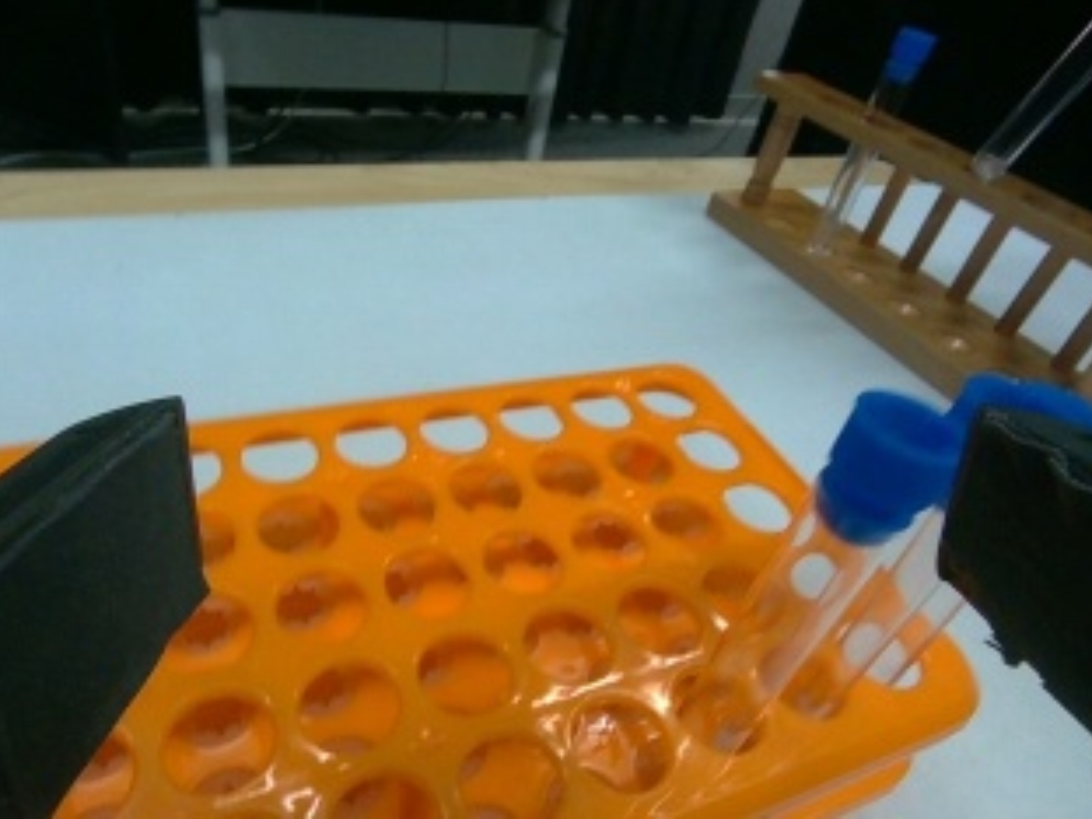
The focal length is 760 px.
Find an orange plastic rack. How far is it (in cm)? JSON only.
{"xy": [488, 547], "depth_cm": 17.3}
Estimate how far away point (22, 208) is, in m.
0.38
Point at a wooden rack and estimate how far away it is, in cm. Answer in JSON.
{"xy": [953, 341], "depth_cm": 36.1}
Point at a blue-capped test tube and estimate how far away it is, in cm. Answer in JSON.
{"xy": [880, 481], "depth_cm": 10.6}
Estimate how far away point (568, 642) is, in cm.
16.1
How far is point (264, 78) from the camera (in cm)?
161.5
